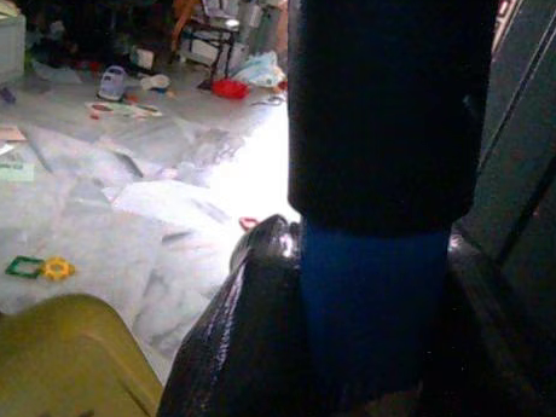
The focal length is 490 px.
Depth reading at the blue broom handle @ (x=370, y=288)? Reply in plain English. The blue broom handle @ (x=370, y=288) sits 63 millimetres from the camera.
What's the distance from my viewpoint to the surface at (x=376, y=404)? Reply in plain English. The distance from the camera to the surface at (x=376, y=404) is 72 millimetres.
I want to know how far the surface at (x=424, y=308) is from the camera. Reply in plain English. The distance from the camera to the surface at (x=424, y=308) comes out to 64 millimetres.
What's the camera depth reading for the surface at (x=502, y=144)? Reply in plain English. Measured from the camera, the surface at (x=502, y=144) is 414 millimetres away.
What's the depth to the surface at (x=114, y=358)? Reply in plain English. Measured from the camera, the surface at (x=114, y=358) is 607 millimetres away.
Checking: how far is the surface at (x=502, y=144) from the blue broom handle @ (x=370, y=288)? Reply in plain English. Going straight from the surface at (x=502, y=144) to the blue broom handle @ (x=370, y=288) covers 402 millimetres.
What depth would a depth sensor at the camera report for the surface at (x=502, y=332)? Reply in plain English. The depth of the surface at (x=502, y=332) is 60 millimetres.
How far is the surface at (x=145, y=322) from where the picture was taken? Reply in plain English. The camera sees the surface at (x=145, y=322) at a depth of 1087 millimetres.
